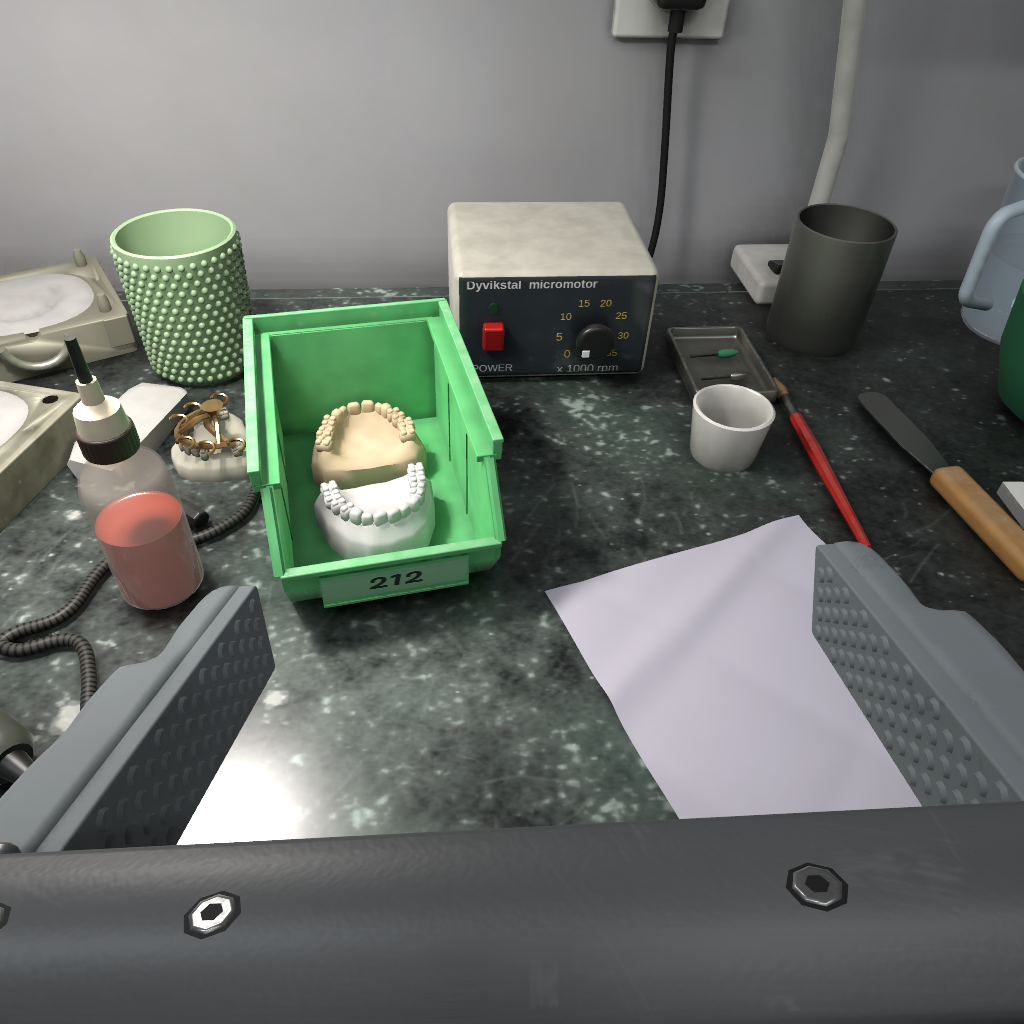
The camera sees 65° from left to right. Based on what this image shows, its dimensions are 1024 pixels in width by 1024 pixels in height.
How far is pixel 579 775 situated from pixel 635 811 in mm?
28

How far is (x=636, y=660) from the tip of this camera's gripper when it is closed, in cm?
23.7

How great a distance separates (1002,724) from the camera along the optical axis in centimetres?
10.0

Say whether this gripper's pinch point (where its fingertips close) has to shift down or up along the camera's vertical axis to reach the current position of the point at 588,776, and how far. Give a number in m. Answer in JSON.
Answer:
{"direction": "down", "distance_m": 0.095}

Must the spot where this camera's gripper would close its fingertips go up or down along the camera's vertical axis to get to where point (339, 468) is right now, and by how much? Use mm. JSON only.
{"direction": "up", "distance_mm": 45}

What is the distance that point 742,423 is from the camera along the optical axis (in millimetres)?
517

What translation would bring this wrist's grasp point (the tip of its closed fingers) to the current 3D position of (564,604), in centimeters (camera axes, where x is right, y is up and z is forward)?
(2.3, -2.8, 25.1)

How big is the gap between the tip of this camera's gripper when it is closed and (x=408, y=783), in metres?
0.207

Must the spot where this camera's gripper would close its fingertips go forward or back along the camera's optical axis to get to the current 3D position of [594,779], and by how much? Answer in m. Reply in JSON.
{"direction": "forward", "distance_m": 0.181}

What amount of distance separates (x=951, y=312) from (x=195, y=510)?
611 mm

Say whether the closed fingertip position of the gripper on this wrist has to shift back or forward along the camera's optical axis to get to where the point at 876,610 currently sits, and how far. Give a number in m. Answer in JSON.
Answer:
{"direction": "back", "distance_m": 0.033}

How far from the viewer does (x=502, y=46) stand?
0.590 m

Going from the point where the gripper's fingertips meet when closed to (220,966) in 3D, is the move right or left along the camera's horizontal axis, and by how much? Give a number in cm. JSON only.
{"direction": "left", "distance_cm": 2.8}

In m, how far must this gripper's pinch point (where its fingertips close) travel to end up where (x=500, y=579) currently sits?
0.266

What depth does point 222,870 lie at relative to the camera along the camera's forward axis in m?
0.072

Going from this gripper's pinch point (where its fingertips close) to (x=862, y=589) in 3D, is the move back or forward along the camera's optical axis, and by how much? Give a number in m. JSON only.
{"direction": "back", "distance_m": 0.026}

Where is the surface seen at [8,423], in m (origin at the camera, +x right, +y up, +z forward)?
(-0.293, 0.051, 0.464)

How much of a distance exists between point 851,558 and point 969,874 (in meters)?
0.089

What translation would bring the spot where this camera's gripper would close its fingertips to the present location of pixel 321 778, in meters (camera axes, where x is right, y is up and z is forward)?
(-0.086, -0.094, 0.177)

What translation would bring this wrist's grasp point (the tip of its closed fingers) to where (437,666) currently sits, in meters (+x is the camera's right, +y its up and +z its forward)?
(-0.040, -0.055, 0.222)
